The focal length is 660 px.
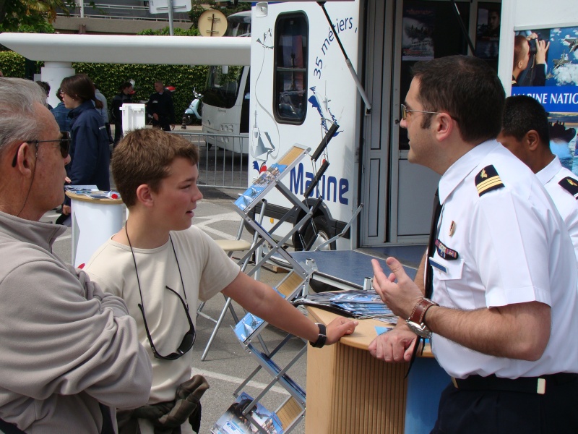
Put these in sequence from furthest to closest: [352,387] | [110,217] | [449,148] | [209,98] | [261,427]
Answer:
[209,98] → [110,217] → [261,427] → [352,387] → [449,148]

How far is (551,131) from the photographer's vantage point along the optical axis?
11.0ft

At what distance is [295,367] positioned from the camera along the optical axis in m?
5.00

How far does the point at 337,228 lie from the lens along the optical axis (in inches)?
231

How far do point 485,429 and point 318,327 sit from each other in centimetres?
78

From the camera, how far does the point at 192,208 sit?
2.18 meters

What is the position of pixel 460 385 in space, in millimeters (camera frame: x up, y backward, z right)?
(-498, -1943, 508)

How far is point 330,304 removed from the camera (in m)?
2.90

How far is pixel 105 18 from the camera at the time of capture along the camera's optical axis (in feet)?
139

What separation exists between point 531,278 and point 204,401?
314 cm

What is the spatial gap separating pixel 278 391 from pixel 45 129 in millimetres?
3363

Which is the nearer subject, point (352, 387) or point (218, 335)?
point (352, 387)

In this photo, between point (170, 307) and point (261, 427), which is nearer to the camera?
point (170, 307)

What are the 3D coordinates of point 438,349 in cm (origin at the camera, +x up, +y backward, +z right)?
(-41, -202, 46)

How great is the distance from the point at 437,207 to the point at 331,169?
3.92m

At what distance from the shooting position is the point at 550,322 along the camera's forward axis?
66.7 inches

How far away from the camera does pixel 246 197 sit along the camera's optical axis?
15.6 ft

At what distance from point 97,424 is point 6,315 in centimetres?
36

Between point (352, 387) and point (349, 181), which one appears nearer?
point (352, 387)

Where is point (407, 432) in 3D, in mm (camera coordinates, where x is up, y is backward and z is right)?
(-893, -2725, 491)

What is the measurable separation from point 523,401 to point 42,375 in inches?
50.1

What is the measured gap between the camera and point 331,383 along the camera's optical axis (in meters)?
2.74

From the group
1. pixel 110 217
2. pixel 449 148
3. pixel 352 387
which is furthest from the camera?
pixel 110 217
